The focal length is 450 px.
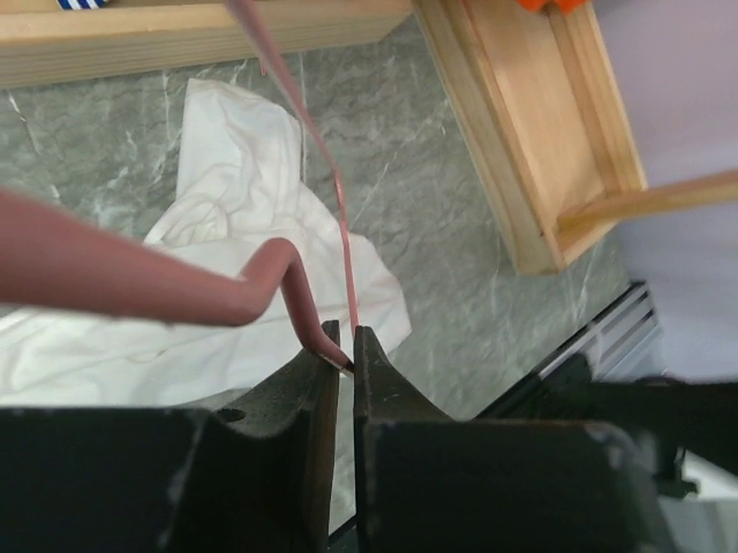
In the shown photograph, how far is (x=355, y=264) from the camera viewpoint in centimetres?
37.6

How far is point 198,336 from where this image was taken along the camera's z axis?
288 millimetres

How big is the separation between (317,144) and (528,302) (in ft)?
0.973

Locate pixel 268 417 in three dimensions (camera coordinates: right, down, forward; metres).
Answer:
(-0.016, 0.022, 0.072)

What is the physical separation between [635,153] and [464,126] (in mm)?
259

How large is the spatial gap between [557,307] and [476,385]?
16.1 cm

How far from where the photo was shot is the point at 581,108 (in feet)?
1.900

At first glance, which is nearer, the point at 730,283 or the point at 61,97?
the point at 61,97

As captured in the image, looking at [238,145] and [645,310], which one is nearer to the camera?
[238,145]

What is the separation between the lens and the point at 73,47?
0.813ft

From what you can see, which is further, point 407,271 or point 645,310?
point 645,310

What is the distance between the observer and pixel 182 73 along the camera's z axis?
1.052 feet

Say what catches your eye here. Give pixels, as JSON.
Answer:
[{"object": "hanger", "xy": [115, 271]}]

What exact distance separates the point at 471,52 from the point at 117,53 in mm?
298

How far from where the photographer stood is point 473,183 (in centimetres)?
47.4

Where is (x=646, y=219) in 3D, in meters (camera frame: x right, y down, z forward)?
(0.386, -0.083, 0.619)

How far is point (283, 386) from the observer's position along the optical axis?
0.293 ft

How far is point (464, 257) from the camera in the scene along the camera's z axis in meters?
0.460
